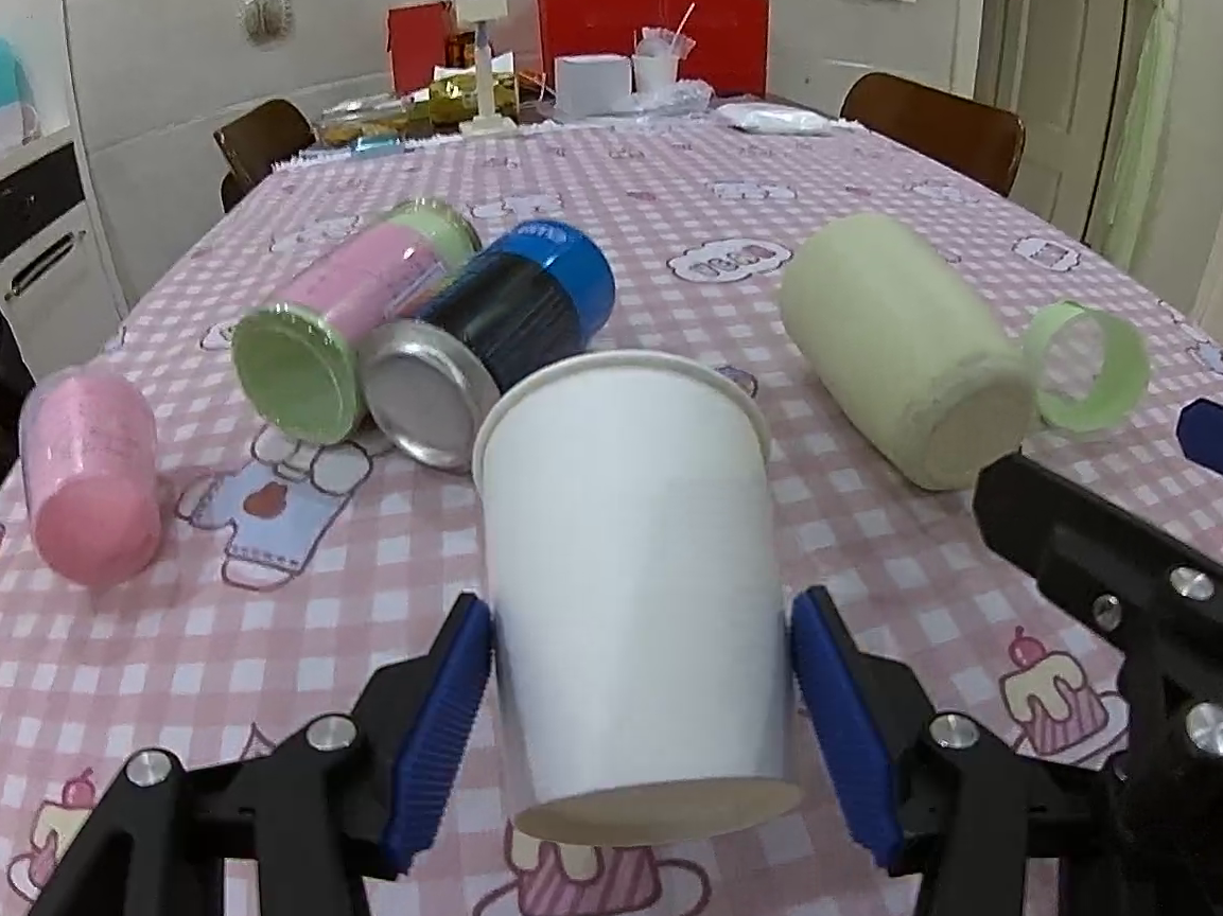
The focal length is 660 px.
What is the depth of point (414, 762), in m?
0.07
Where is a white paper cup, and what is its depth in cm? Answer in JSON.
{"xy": [617, 469], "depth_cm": 11.9}
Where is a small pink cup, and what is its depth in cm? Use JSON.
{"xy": [87, 425], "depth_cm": 18.0}
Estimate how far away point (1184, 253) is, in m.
1.54
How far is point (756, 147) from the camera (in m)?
0.69
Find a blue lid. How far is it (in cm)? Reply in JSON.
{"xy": [558, 248], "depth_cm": 26.5}
